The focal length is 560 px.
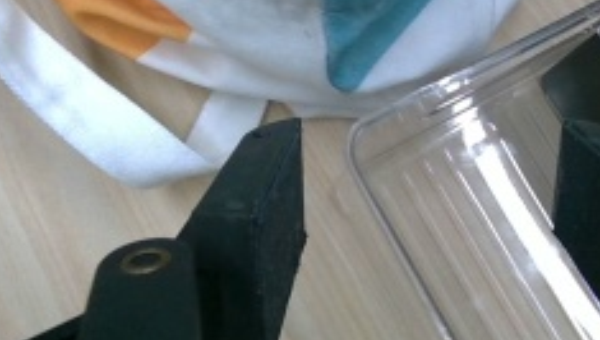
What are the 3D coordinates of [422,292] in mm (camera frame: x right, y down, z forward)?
(48, 47, 215)

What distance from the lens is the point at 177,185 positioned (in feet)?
0.734

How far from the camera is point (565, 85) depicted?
208 millimetres

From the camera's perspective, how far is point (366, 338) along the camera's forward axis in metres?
0.212

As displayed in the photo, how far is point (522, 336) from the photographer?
21.1cm

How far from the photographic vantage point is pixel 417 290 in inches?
8.47

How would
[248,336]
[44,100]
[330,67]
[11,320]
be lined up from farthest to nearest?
[11,320] → [44,100] → [330,67] → [248,336]

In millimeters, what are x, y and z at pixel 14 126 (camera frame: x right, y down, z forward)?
(-107, -17, 229)

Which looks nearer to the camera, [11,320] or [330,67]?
[330,67]

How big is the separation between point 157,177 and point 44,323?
6.7 cm

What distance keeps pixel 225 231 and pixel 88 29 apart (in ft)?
0.517

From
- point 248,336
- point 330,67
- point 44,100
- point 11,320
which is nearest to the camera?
point 248,336

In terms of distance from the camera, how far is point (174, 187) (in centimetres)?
22.4

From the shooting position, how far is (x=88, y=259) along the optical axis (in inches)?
8.62

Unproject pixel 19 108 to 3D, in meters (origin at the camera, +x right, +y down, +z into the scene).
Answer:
(-0.107, -0.024, 0.230)

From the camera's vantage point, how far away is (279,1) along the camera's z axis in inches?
6.31

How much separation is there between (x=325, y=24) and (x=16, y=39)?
0.103m

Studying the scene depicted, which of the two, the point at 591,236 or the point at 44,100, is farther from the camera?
the point at 44,100

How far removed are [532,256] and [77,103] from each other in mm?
177

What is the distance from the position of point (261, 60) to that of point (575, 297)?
0.154m

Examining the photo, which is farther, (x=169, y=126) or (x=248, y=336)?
(x=169, y=126)

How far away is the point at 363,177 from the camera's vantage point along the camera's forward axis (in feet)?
0.723

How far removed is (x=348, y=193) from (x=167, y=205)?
0.069 metres
